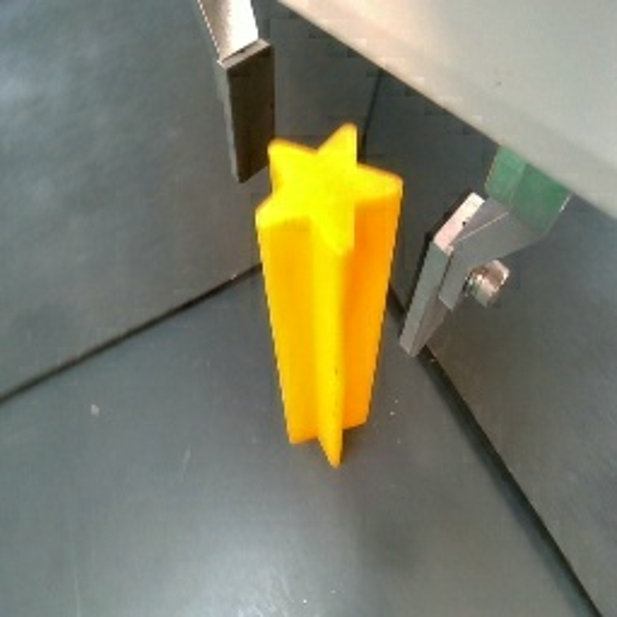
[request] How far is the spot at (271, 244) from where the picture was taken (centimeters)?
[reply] I'd say 13.5cm.
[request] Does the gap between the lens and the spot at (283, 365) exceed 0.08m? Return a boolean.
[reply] true
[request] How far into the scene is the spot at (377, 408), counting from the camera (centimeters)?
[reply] 25.9cm, roughly.
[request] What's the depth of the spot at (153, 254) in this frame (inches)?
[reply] The camera is 11.3in from the spot at (153, 254).
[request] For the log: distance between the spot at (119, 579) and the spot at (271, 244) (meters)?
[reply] Around 0.186m, point to point.
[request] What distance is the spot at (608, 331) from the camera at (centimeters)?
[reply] Maybe 20.0cm.
